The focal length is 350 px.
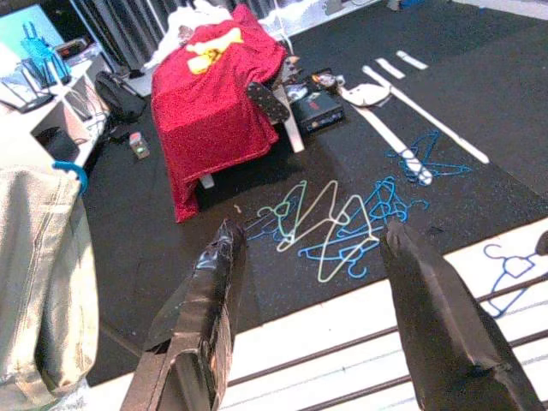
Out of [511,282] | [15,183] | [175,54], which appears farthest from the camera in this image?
[175,54]

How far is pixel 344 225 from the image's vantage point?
3.749ft

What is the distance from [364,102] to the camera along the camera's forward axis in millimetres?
1637

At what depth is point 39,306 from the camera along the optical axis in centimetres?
27.9

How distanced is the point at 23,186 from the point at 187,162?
1004 mm

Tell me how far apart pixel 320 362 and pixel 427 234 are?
473mm

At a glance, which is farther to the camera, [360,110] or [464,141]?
[360,110]

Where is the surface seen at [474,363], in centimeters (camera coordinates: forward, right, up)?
(6.2, 3.4, -2.7)

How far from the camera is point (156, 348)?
6.5 centimetres

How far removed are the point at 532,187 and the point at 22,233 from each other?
1.202m

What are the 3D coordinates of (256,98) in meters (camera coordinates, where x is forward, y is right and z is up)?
(1.101, -0.072, 0.339)

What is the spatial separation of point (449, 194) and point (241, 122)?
0.715 meters

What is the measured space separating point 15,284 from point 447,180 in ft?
3.817

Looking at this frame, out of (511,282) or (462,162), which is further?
(462,162)

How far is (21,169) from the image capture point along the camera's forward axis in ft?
0.874

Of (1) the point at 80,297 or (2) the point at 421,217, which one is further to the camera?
(2) the point at 421,217

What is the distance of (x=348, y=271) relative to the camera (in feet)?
3.315

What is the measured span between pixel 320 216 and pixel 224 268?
1.138m

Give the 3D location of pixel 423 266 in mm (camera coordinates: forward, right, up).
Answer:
(78, 32, -13)

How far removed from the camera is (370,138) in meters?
1.448

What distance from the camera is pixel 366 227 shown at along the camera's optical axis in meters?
1.108

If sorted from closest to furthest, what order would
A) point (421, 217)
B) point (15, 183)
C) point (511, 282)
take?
point (15, 183) < point (511, 282) < point (421, 217)

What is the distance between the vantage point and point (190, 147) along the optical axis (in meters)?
1.230
